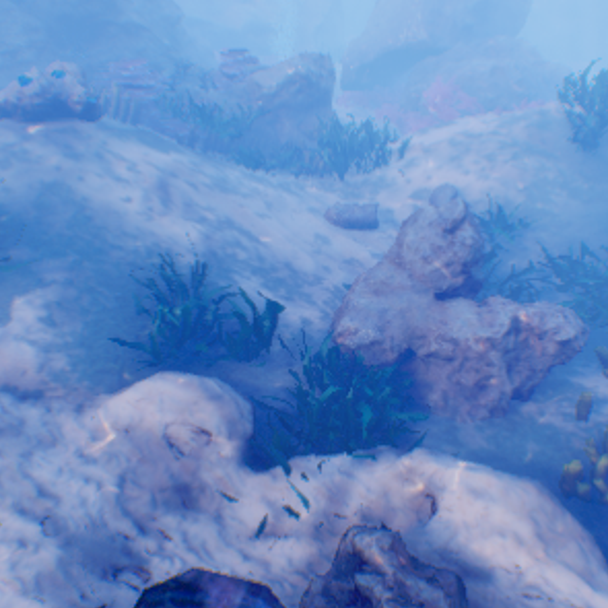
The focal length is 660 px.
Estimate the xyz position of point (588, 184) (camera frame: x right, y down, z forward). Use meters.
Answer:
(6.28, -2.60, 14.23)

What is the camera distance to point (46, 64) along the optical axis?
17821 millimetres

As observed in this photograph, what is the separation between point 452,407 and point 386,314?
153cm

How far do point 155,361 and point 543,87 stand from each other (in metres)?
21.9

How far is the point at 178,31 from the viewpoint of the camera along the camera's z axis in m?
23.2

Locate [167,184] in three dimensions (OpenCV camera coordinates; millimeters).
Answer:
(-2322, -2051, 11685)

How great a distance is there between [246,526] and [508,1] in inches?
1090

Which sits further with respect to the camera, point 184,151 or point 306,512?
point 184,151

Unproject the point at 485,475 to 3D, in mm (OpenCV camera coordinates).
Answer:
(1759, 1655, 6199)

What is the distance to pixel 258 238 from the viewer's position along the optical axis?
1156 centimetres

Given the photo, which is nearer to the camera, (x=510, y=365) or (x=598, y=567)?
(x=598, y=567)

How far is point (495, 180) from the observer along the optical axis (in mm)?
14247

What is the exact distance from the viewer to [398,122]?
22787mm

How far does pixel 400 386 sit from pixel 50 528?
4.58 m

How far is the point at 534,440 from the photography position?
823 centimetres

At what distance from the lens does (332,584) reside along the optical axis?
486 centimetres

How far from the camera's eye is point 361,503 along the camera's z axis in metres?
6.61

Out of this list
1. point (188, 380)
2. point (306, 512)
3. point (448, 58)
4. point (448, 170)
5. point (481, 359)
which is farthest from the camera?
point (448, 58)

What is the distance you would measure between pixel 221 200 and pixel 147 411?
220 inches

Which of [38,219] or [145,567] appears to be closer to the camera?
[145,567]

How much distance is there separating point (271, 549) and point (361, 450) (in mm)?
1586

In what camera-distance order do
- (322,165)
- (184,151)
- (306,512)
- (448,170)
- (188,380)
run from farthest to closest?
(322,165) → (448,170) → (184,151) → (188,380) → (306,512)

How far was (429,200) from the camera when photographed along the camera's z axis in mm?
13965
